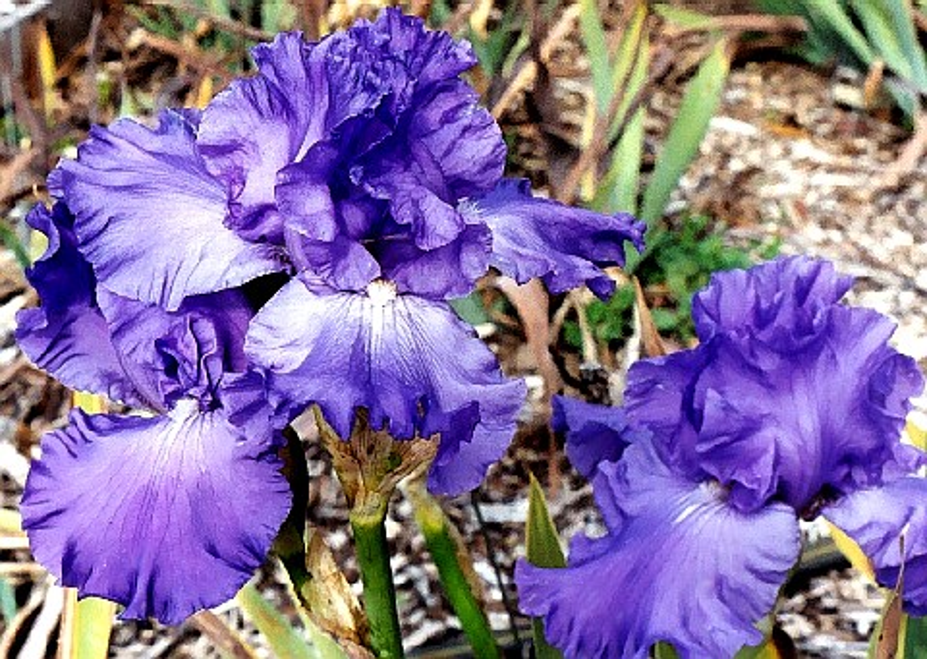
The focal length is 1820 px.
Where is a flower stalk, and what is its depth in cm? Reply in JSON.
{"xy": [369, 509], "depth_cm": 64.4}
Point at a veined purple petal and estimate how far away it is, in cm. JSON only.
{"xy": [381, 362], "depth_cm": 59.4}
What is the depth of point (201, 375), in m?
0.62
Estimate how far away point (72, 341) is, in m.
0.67
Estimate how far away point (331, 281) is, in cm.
60.6
